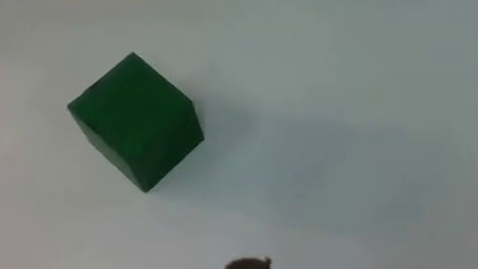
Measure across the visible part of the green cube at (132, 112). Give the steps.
Physical size ≈ 6.7 cm
Edge pixels: (99, 79), (181, 161)
Apparent size = √((181 − 99)² + (161 − 79)²) = 116 px
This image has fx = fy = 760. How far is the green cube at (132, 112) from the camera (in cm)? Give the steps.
Depth = focal length × physical size ÷ apparent size = 760 × 6.7 ÷ 116 = 43.9 cm
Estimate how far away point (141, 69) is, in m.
0.436
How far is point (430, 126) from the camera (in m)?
0.467
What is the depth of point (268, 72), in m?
0.488
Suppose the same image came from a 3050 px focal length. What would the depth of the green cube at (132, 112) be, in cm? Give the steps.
Depth = focal length × physical size ÷ apparent size = 3050 × 6.7 ÷ 116 = 176.2 cm
